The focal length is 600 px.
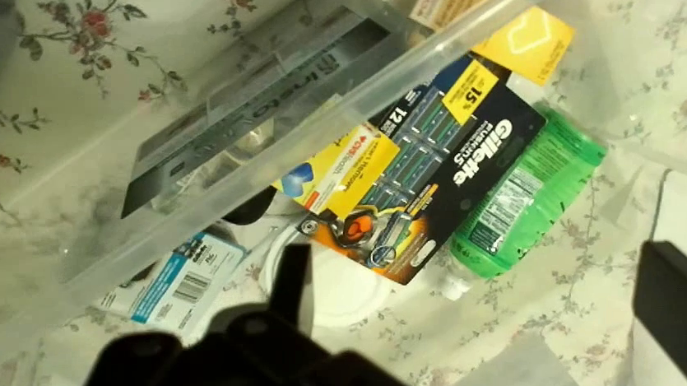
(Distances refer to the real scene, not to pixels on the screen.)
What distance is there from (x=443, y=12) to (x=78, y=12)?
0.248 metres

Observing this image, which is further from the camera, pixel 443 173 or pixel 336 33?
pixel 443 173

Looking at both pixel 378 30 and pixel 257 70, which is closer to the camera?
pixel 378 30

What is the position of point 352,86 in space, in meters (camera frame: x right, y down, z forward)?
(0.004, -0.044, 0.252)

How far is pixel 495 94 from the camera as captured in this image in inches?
19.03

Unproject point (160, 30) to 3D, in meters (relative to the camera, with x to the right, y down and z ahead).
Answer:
(-0.129, -0.115, 0.429)

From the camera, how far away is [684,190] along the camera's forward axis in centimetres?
64.1

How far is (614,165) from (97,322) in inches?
20.36

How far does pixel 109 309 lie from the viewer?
0.499 m

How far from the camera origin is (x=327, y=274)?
1.827 ft

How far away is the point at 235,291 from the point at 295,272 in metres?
0.445

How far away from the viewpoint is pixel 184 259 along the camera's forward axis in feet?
1.643

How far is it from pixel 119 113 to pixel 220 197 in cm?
27.1

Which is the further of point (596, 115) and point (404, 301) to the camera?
point (404, 301)

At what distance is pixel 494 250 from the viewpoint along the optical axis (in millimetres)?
563

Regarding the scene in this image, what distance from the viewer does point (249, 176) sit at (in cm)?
22.0

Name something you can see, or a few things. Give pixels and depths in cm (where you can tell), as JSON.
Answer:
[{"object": "clear container", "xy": [443, 48]}, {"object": "black Gillette pack", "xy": [443, 187], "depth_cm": 52.7}]

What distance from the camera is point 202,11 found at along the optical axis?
16.91 inches
